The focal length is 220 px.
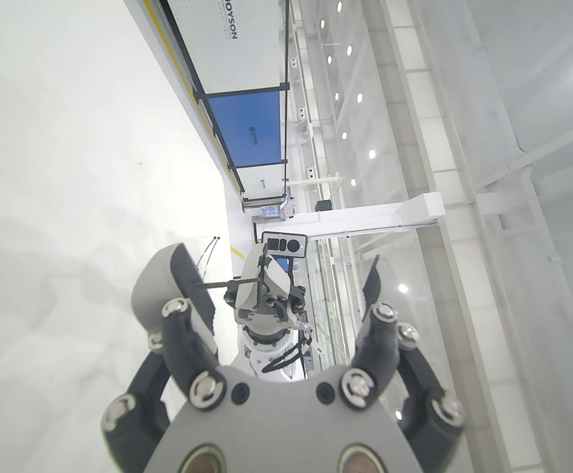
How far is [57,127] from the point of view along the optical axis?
15.7cm

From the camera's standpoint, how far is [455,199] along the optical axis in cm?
310.0

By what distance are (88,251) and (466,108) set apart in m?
4.511

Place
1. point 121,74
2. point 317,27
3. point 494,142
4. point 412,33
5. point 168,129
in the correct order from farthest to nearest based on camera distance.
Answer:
1. point 317,27
2. point 412,33
3. point 494,142
4. point 168,129
5. point 121,74

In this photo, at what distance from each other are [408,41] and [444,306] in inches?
178.06

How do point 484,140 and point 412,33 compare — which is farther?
point 412,33

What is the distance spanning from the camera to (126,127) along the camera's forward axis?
0.795 feet

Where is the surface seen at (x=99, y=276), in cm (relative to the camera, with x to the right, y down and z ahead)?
(-16.9, 2.5, 18.5)

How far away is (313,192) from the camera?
5.624 m

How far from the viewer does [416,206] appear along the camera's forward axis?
3225 mm

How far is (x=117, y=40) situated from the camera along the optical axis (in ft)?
0.763

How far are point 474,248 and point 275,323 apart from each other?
3998 millimetres

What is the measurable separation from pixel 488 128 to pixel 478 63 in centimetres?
89.0

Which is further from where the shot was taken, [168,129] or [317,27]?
[317,27]

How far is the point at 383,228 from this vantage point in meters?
3.708

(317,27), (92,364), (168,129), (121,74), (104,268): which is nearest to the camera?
(92,364)

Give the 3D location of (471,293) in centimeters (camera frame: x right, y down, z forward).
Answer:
(273.7, 63.4, 290.6)

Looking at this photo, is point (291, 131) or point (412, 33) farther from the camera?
point (291, 131)

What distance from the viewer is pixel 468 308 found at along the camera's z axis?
2890mm

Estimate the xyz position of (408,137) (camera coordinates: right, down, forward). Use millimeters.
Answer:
(2336, -2093, 3752)

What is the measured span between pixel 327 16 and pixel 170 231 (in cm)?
767.8

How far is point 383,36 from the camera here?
3.748 metres

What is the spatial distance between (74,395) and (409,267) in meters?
4.544
